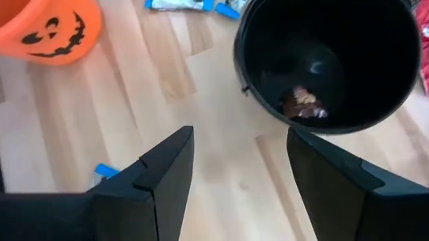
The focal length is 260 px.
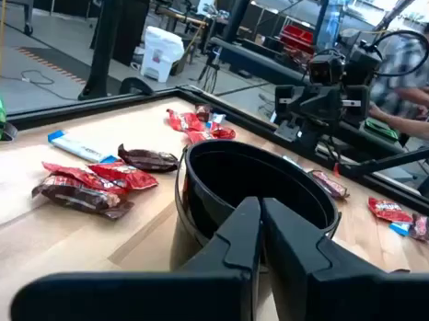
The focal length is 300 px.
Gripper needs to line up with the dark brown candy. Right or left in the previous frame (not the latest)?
Right.

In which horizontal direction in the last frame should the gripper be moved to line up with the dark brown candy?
Left.

